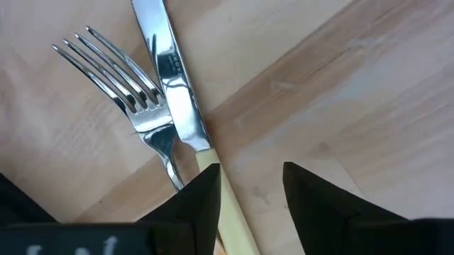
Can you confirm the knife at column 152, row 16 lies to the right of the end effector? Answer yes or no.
No

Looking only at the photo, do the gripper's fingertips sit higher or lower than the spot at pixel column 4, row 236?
The gripper's fingertips are higher in the photo.

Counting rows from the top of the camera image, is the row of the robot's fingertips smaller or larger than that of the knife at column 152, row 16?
The row number is larger for the robot's fingertips.

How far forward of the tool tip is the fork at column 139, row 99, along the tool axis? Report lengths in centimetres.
2.4 cm in the pointing direction.

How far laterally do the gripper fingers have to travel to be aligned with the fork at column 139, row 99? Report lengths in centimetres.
My estimate is 5.8 cm to the left.

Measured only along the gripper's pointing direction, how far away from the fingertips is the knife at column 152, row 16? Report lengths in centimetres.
Around 2.2 cm to go.

